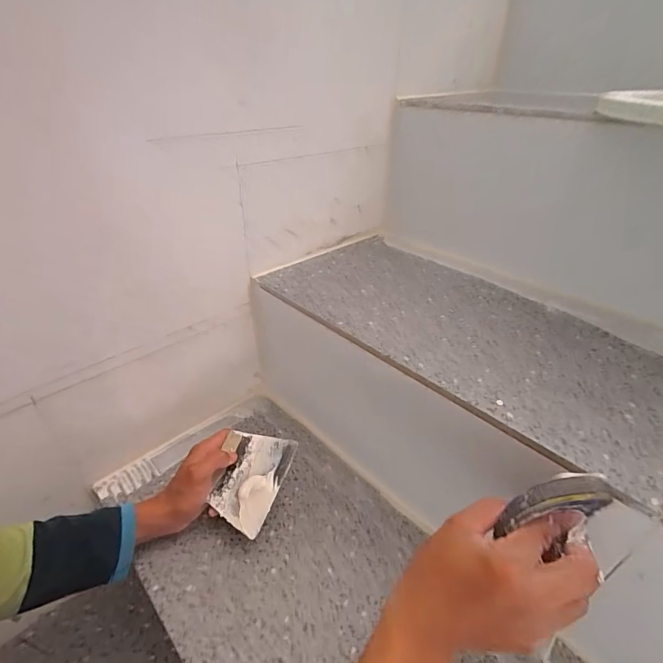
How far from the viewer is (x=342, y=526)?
45.5 centimetres

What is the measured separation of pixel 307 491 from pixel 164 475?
196mm

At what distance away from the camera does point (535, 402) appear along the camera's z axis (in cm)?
33.5

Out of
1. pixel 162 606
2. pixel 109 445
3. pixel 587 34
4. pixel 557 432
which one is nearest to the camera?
pixel 557 432

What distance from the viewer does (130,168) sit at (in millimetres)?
385

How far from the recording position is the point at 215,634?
1.221 ft

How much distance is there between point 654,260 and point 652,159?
199mm

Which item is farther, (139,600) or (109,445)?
(139,600)

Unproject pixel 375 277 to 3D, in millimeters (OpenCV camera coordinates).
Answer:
(61, -75, 529)

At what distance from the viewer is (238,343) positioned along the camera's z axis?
574 millimetres

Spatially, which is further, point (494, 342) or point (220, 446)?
point (220, 446)

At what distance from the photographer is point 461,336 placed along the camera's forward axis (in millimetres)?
414

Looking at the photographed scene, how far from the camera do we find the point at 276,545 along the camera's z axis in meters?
0.439

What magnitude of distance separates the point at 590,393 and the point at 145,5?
0.468 meters

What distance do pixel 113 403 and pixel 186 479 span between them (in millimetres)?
142

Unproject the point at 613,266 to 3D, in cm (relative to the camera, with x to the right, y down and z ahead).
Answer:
(50.2, -11.6, 67.6)

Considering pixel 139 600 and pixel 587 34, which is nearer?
pixel 139 600

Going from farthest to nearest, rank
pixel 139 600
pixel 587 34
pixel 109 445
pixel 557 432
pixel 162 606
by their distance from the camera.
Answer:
pixel 587 34
pixel 139 600
pixel 109 445
pixel 162 606
pixel 557 432

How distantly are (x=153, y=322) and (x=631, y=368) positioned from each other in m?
0.521

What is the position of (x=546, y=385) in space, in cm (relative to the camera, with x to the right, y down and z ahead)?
(19.9, 5.0, 35.2)

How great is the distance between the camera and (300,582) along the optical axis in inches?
16.05

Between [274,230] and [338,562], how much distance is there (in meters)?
0.422

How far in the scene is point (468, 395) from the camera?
0.343 m
